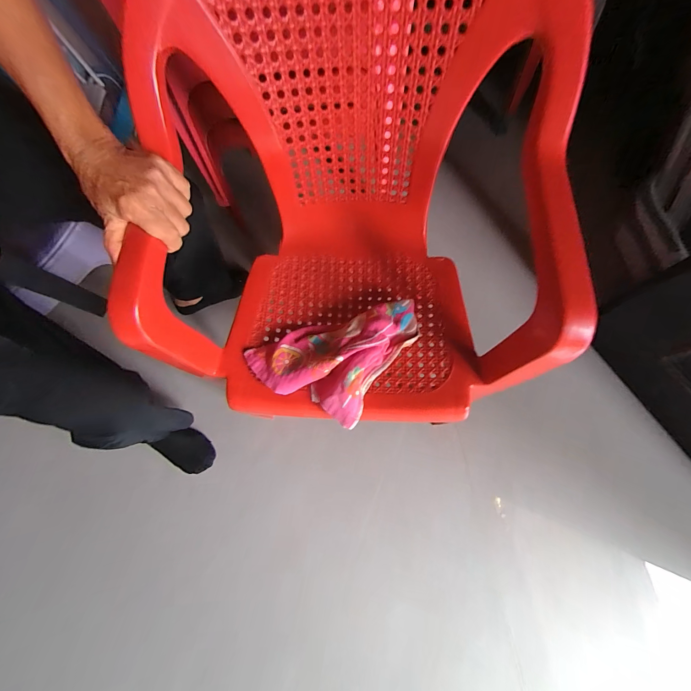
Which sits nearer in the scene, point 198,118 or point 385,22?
point 385,22

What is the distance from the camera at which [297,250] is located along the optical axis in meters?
0.511

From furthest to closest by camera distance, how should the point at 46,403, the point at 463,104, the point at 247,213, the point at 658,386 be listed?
the point at 247,213 → the point at 658,386 → the point at 46,403 → the point at 463,104

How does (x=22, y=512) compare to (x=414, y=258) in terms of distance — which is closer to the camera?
(x=414, y=258)

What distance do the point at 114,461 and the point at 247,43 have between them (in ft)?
2.985

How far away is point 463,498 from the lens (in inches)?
27.92

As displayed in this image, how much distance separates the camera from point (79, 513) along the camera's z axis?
674mm

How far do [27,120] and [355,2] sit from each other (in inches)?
20.15

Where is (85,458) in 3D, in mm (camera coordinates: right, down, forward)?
(-653, 285, 759)

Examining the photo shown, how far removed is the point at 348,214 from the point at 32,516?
35.66 inches

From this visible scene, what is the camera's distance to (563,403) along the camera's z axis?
0.711 metres

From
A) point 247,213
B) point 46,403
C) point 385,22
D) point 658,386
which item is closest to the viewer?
point 385,22

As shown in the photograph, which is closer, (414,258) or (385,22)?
(385,22)

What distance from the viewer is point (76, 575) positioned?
22.70 inches

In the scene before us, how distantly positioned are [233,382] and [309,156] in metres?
0.336

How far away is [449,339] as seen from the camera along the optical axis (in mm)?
451

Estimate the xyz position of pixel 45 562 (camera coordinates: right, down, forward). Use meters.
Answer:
(-0.585, 0.424, 0.589)

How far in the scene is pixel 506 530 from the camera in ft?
2.096

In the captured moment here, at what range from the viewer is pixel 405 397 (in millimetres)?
433

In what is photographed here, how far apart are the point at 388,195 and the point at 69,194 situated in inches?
21.11

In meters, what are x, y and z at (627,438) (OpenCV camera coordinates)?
(0.624, 0.205, 0.668)

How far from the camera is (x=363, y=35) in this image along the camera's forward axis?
317mm

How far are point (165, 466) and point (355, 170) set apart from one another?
828 mm
